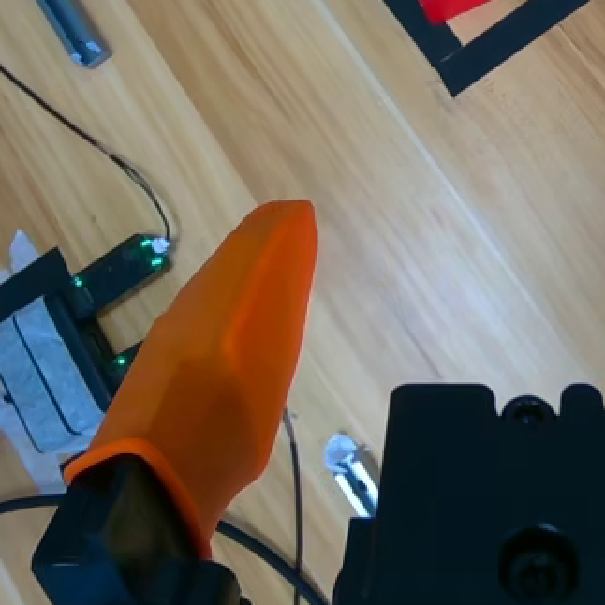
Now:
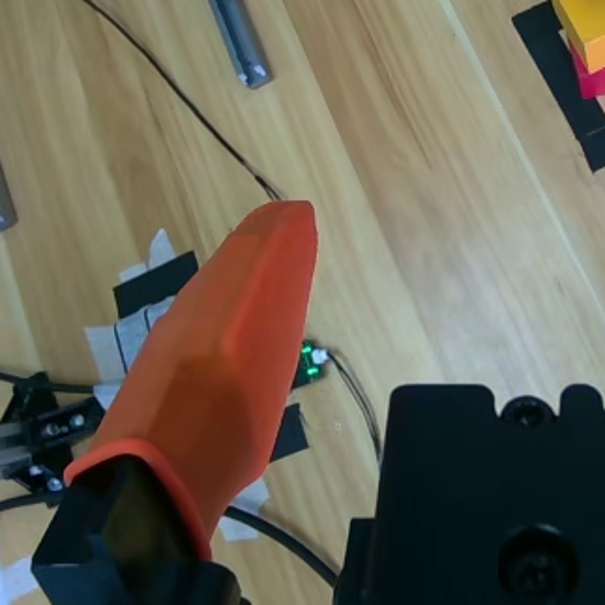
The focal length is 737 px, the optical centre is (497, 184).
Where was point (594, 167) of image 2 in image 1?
[454, 92]
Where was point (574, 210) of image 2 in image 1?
[440, 138]
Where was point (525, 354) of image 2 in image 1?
[414, 289]
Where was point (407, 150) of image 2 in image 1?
[263, 106]
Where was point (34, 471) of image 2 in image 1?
out of view
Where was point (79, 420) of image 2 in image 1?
out of view
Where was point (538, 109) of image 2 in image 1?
[389, 42]
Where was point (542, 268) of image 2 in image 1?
[417, 201]
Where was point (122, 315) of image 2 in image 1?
out of view
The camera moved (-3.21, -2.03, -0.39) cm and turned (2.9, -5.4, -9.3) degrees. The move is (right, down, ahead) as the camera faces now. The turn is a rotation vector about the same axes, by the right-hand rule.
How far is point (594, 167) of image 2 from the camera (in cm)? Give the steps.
Same point in image 1: (454, 92)
Lens distortion: small
Corrected for the turn = (454, 92) rotated by (-2.9, 5.4, 9.3) degrees = (536, 129)
Disparity in x = 536 − 594 = -58 px
Pixels from centre = 536 − 497 = 39 px
Depth = (focal length × move right − pixels from centre × move ahead) ÷ disparity = (737 × (-3.21) − 39 × (-0.39)) ÷ (-58) = (-2365.77 − (-15.21)) ÷ (-58) = -2350.56 ÷ (-58) = 40.5 cm
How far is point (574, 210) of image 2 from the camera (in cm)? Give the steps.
Same point in image 1: (440, 138)
Lens distortion: small
Corrected for the turn = (440, 138) rotated by (-2.9, 5.4, 9.3) degrees = (514, 172)
Disparity in x = 514 − 574 = -60 px
Pixels from centre = 514 − 497 = 17 px
Depth = (focal length × move right − pixels from centre × move ahead) ÷ disparity = (737 × (-3.21) − 17 × (-0.39)) ÷ (-60) = (-2365.77 − (-6.63)) ÷ (-60) = -2359.14 ÷ (-60) = 39.3 cm
